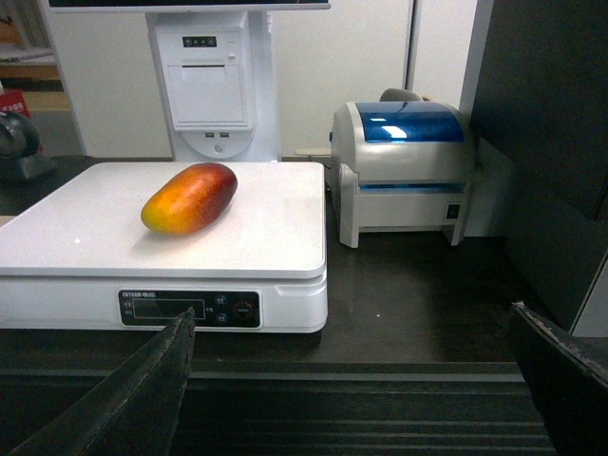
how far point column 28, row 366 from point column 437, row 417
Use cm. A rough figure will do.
About 41 centimetres, straight-line.
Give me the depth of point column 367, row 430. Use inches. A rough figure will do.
I'd say 16 inches.
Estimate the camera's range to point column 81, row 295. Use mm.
Close to 358 millimetres.
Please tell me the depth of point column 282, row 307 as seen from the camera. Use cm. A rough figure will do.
I'd say 36 centimetres.
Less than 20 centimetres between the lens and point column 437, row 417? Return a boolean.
False
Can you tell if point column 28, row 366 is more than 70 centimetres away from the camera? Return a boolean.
False
